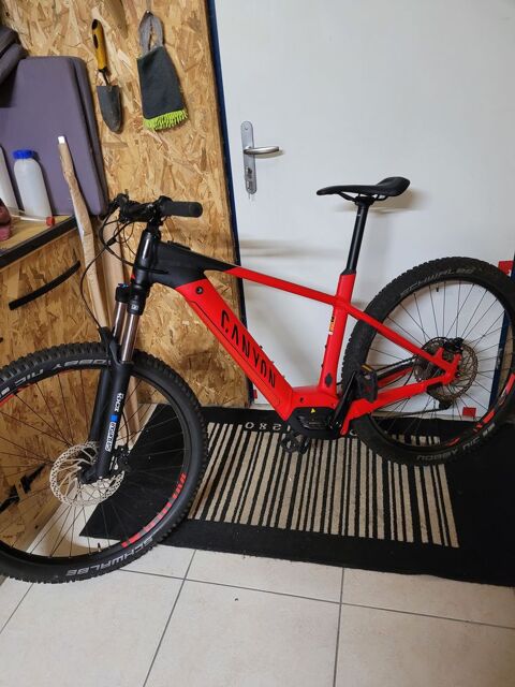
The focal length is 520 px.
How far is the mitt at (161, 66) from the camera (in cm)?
164.2
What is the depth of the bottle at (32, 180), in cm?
179.7
